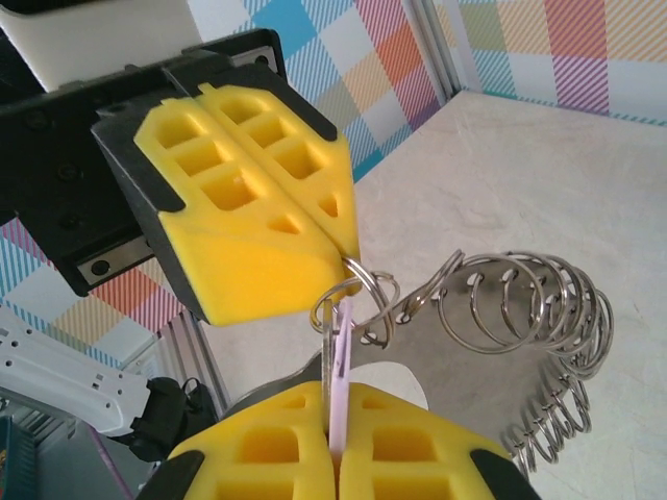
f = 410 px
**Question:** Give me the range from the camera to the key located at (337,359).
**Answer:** 2.8 inches.

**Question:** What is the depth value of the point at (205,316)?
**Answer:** 4.0 inches.

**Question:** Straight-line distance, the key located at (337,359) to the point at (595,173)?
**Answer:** 24.2 inches.

